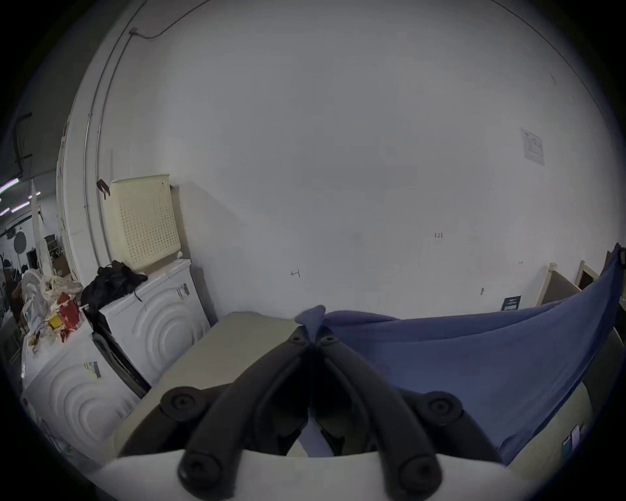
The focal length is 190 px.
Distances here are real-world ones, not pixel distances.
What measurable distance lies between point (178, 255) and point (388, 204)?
1118 mm

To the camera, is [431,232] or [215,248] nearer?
[431,232]

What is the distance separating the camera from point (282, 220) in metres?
0.80

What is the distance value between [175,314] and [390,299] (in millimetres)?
1072

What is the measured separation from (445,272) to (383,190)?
1.549 ft

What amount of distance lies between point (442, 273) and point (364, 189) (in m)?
0.52

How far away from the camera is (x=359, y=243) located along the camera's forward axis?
755mm

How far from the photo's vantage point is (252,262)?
2.969 feet

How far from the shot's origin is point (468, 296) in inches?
27.73

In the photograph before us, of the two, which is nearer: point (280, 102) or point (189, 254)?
point (280, 102)

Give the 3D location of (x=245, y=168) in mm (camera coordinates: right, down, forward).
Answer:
(-309, -377, 755)

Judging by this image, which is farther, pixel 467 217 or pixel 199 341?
pixel 199 341

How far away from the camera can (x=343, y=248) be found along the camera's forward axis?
30.61 inches

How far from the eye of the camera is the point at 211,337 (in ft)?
2.52

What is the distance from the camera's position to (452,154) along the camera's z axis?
54.3 centimetres

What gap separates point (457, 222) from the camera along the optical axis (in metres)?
0.63

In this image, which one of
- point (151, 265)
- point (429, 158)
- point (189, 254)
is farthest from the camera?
point (189, 254)

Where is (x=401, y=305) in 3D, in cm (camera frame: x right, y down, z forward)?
(41.7, 25.6, 79.7)

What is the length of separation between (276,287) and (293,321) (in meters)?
0.21

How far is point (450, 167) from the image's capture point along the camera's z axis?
56.4cm

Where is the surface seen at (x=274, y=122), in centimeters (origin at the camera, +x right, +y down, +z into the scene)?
(-16.9, -55.1, 65.9)

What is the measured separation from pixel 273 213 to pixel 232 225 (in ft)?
0.78

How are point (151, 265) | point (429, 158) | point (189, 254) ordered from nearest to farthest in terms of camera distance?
point (429, 158), point (151, 265), point (189, 254)
